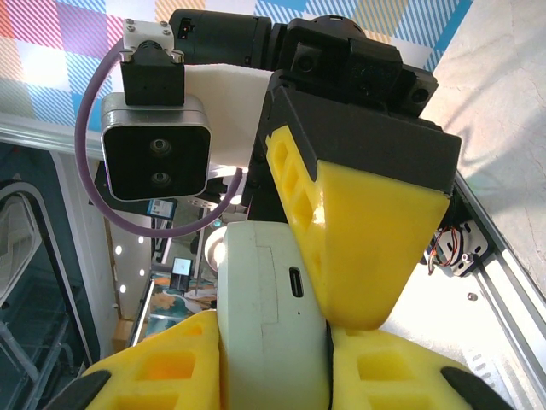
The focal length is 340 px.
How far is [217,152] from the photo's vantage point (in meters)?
0.160

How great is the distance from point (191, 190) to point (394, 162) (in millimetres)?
94

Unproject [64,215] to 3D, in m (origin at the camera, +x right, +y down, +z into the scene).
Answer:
(-2.446, 0.113, 3.978)

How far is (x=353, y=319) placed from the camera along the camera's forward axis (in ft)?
0.257

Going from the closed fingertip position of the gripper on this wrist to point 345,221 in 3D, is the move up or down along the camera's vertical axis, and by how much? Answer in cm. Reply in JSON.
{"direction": "up", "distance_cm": 3.1}

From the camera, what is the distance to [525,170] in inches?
15.18

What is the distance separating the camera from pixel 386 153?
0.296 ft

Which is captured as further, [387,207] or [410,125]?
[410,125]

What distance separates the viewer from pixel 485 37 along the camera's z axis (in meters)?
0.487

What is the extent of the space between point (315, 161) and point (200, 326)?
4.9cm

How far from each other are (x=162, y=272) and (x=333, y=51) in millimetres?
4730

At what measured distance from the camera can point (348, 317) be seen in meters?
0.078

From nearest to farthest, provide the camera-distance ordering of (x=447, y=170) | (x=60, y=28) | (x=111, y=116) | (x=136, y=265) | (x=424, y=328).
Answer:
1. (x=447, y=170)
2. (x=111, y=116)
3. (x=424, y=328)
4. (x=60, y=28)
5. (x=136, y=265)

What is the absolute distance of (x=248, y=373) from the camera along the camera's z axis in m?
0.071

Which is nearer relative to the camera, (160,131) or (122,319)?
(160,131)

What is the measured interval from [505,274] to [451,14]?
0.478 m

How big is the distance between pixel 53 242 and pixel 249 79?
4.341 meters

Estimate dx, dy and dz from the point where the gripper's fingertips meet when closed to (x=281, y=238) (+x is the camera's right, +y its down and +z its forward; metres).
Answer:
(0.002, -0.026, 0.001)

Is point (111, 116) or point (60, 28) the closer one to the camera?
point (111, 116)

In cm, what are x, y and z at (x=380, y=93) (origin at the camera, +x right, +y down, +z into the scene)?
(4.2, -4.2, 12.6)

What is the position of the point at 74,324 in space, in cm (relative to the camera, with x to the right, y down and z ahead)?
(-283.5, 172.0, 484.7)

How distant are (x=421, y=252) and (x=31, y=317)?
5.321 m

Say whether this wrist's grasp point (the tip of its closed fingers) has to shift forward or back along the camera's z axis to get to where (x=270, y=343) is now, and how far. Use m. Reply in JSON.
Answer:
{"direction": "back", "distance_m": 0.020}

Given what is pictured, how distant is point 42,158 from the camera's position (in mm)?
3431

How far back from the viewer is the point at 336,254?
78mm

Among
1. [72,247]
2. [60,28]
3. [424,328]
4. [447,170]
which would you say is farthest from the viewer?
[72,247]

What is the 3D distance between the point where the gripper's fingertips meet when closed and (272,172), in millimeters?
51
